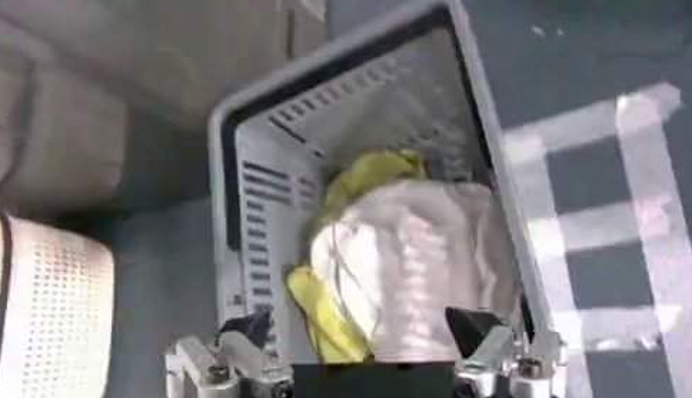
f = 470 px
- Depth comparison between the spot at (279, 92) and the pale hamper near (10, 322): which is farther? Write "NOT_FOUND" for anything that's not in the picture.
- The pale hamper near (10, 322)
